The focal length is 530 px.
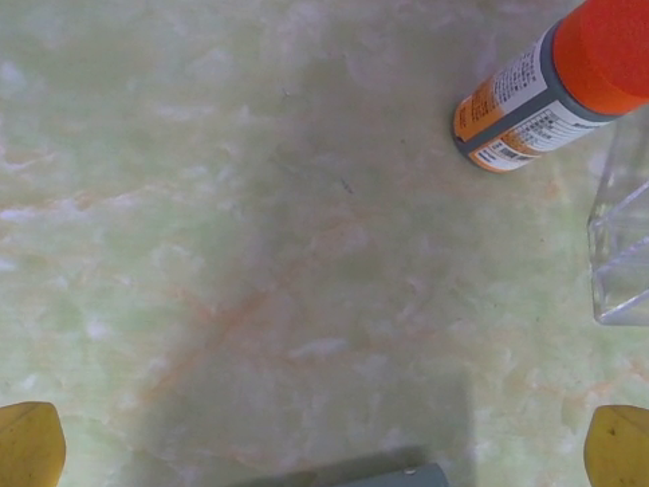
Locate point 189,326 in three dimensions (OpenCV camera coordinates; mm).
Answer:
(-66, 41, 257)

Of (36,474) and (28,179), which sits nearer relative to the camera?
(36,474)

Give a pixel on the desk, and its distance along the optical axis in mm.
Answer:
[90,181], 256 mm

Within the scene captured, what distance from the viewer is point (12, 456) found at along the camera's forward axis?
8.2cm

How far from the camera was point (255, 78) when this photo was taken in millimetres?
287

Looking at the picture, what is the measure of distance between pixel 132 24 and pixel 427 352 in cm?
23.5

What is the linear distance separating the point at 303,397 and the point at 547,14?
29.2 cm

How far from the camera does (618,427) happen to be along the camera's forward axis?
87mm

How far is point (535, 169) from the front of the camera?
32.6cm

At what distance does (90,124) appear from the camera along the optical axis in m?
0.26

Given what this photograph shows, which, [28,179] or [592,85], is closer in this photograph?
[592,85]

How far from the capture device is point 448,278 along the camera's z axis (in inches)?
11.73

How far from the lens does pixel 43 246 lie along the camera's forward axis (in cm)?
24.6

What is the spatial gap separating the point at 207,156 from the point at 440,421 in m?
0.19

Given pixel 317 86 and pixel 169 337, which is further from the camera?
pixel 317 86

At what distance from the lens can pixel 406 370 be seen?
28.3 cm

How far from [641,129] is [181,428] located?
342 millimetres

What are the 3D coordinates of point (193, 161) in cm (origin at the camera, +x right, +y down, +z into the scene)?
(-6.8, -4.2, 27.1)
